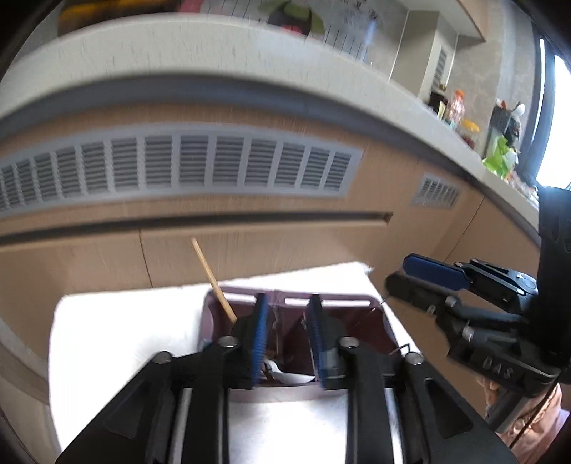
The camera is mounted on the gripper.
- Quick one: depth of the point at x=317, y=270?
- 40.8 centimeters
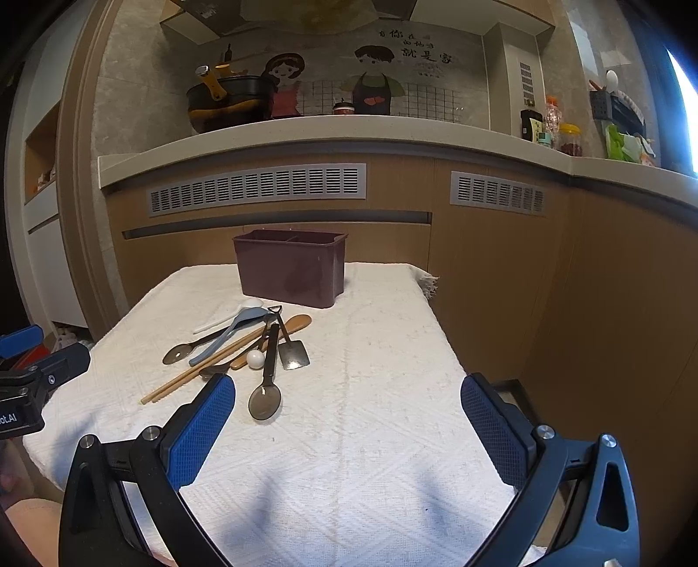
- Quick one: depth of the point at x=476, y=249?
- 59.6 centimeters
